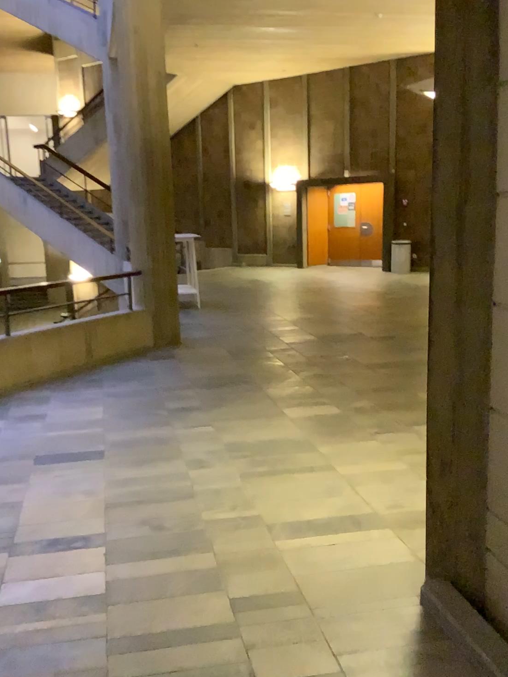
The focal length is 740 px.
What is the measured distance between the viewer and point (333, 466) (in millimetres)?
4536

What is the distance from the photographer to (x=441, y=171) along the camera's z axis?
110 inches

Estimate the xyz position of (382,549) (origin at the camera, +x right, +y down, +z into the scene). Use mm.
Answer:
(599, 984, 3442)

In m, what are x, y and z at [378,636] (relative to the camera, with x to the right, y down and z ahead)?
(0.47, 1.11, 2.76)

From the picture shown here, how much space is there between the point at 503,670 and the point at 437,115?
195cm

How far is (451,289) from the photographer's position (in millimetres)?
2870

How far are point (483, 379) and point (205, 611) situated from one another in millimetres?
1433

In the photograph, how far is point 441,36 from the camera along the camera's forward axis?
2.72 m

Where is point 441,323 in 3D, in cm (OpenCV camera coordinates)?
(74, -6, 293)

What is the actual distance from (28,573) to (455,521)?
6.17 feet

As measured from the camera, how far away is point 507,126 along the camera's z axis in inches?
101

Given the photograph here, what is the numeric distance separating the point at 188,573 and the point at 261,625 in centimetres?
53

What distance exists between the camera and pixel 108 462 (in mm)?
4708

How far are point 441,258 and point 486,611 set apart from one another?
1.40 m

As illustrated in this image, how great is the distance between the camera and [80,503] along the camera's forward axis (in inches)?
159

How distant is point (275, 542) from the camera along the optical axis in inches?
140

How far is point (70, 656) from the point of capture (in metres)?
2.67
